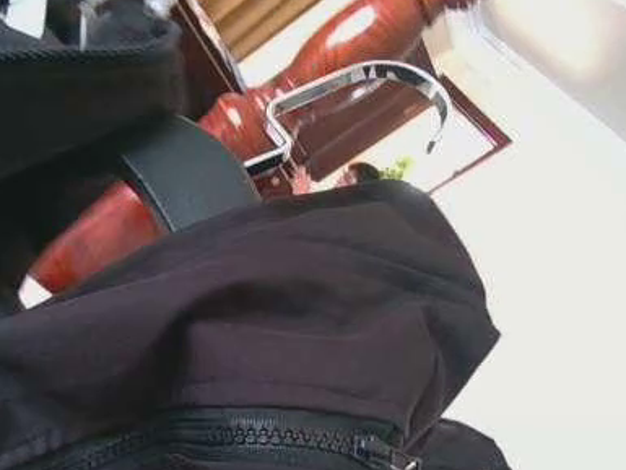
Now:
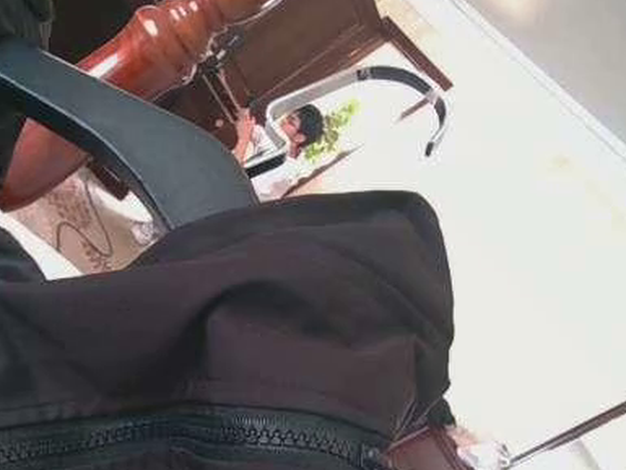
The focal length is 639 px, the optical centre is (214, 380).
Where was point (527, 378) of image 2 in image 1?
[597, 444]
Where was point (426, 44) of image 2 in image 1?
[483, 100]
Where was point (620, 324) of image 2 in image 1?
out of view
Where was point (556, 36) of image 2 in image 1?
[622, 93]
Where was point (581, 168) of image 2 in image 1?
out of view
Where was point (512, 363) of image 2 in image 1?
[580, 428]
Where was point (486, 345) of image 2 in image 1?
[551, 408]
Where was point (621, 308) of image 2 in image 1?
out of view
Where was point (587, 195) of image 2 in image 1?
out of view
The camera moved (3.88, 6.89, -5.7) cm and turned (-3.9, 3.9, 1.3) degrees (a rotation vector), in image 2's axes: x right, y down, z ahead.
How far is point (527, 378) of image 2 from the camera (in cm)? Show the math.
In image 1: (597, 444)
Lens distortion: small
Corrected for the turn = (597, 444) rotated by (3.9, -3.9, -1.3) degrees = (540, 391)
Parallax in x = 540 - 527 = 13 px
Pixels from centre = 540 - 214 = 326 px
Depth = (focal length · move right - pixels from centre · move ahead) / parallax = (639 · 3.88 - 326 · (-5.7)) / 13 = (2479.32 - (-1858.2)) / 13 = 4337.52 / 13 = 333.7 cm
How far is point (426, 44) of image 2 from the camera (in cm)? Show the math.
In image 1: (483, 100)
Lens distortion: small
Corrected for the turn = (483, 100) rotated by (3.9, -3.9, -1.3) degrees = (434, 49)
Parallax in x = 434 - 426 = 8 px, too small to triangulate
Depth by eye ≈ 446.8 cm
